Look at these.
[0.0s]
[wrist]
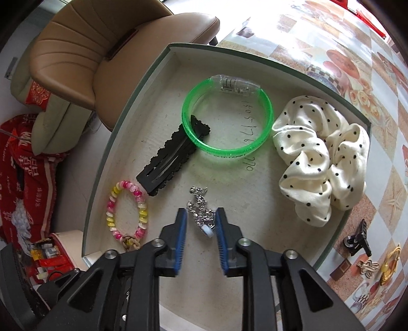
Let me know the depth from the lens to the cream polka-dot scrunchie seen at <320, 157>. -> 0.074 metres
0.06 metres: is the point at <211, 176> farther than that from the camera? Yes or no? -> yes
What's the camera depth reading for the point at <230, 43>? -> 0.139 metres
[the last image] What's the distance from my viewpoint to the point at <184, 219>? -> 0.107 metres
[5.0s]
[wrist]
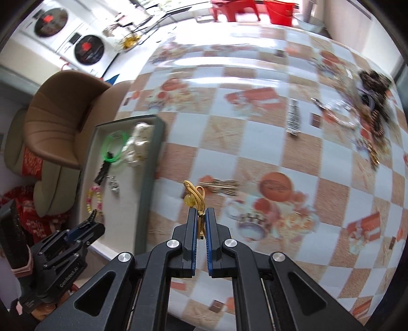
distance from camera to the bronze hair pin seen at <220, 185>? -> 0.234 metres
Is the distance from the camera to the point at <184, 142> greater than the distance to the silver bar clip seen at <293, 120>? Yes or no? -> yes
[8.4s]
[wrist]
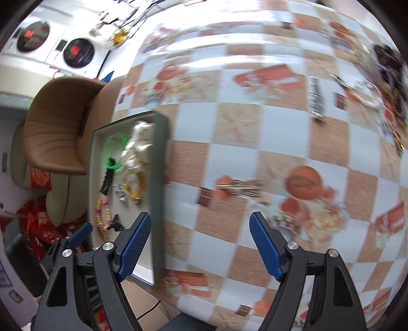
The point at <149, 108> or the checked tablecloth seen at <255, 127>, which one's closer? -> the checked tablecloth seen at <255, 127>
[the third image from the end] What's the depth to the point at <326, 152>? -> 0.073 metres
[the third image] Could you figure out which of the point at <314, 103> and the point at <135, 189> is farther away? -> the point at <135, 189>
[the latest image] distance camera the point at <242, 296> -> 0.183 metres
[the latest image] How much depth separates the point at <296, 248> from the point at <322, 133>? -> 0.083 metres
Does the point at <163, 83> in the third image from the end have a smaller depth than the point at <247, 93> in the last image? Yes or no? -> yes
